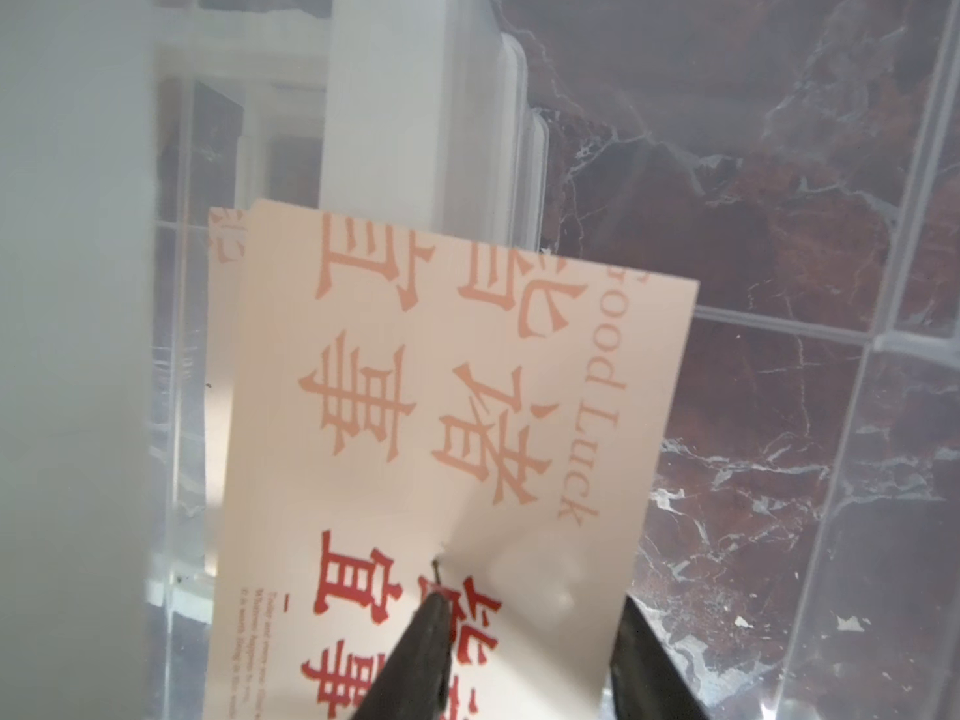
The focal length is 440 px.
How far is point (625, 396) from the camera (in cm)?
8.0
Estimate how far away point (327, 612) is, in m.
0.098
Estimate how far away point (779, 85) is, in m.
0.199
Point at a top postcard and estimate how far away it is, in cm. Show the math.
Location: (454, 408)
Endpoints: (224, 473), (637, 548)
Span in the image = sqrt((637 - 224)^2 + (548 - 473)^2) = 420 px
Physical span ≈ 9.0 cm
Distance from the camera = focal length * physical span / span in the image = 440 * 9.0 / 420 = 9.4 cm
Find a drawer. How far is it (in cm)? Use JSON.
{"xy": [927, 442], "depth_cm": 20.4}
